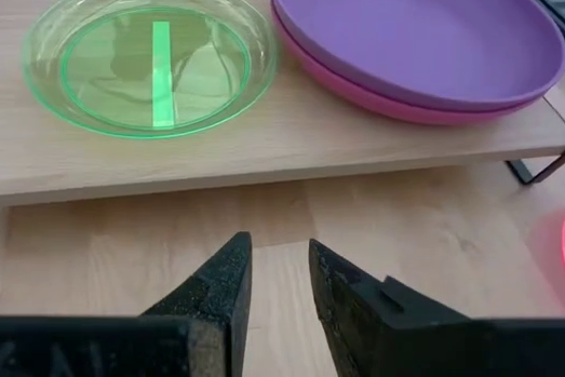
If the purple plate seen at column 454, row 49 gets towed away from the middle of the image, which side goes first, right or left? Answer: right
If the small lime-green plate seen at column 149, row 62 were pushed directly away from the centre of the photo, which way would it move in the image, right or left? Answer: left
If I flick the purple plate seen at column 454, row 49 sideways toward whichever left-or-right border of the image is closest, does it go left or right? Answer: right
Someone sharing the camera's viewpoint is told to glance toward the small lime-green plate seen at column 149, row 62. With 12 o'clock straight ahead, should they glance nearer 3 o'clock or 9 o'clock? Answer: 9 o'clock
